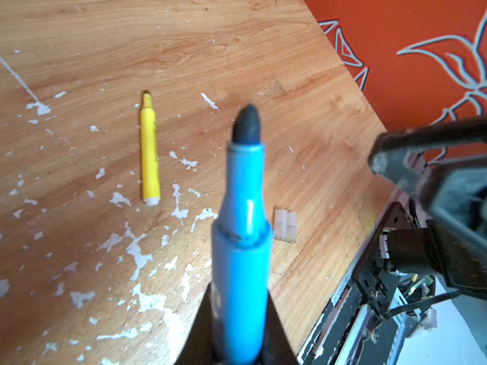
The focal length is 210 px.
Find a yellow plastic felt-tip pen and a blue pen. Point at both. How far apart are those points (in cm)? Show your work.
Yellow plastic felt-tip pen: at (151, 184), depth ≈ 20.3 cm
Blue pen: at (238, 302), depth ≈ 4.9 cm
Gap in the image plane ≈ 8.4 cm
Depth gap = 20.3 - 4.9 = 15.4 cm
Total distance = √(gap in the image plane² + depth gap²) = √(8.4² + 15.4²) = 17.5 cm
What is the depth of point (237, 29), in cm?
34.5
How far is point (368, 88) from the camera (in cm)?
53.5
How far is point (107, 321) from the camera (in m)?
0.17
